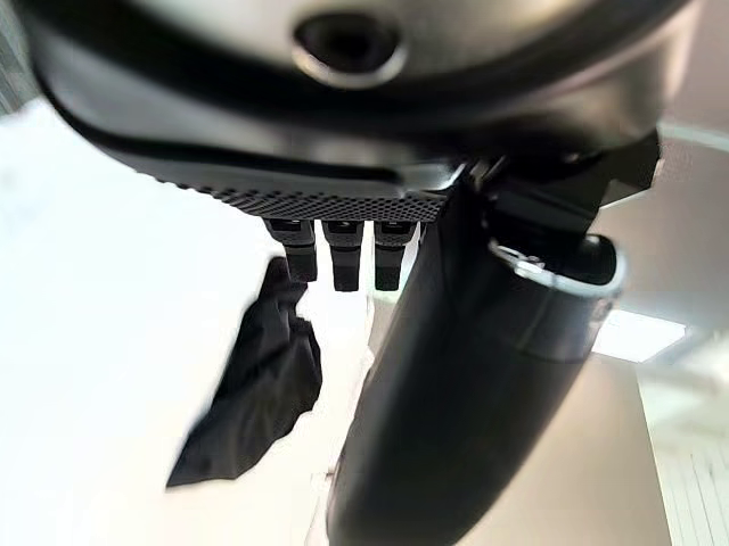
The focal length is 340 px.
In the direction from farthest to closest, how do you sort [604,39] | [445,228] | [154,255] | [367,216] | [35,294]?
[154,255] → [35,294] → [367,216] → [445,228] → [604,39]

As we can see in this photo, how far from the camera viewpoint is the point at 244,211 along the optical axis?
87mm

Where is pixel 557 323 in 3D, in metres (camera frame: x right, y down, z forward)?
(0.029, 0.006, 0.057)

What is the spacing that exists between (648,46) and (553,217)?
2.7cm

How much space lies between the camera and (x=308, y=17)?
4.5 cm

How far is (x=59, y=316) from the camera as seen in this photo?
24.7 centimetres

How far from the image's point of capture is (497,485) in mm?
73

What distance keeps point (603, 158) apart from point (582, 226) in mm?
12

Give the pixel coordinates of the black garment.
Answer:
(257, 394)

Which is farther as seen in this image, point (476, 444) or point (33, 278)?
point (33, 278)

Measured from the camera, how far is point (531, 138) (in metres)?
0.054

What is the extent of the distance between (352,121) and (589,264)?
47 mm

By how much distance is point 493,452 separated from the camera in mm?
69

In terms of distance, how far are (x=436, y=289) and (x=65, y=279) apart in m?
0.317

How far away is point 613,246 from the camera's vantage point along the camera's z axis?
0.063m

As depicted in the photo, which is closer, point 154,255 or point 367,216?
point 367,216

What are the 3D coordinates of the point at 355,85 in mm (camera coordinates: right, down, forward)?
(-4, -29, 50)

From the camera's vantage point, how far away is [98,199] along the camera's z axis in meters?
0.297
